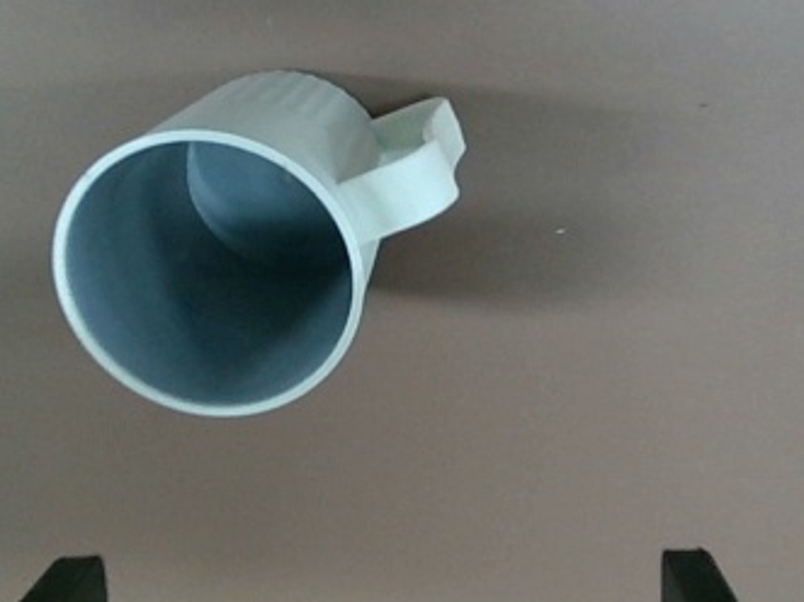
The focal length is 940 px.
[INFO] gripper line to the cup @ <251, 256>, vertical (wrist cam) (mm): 26 up
[INFO] the cup @ <251, 256> sideways correction (mm): 62 left
[INFO] sensor-to-cup @ <251, 256> distance (mm): 352
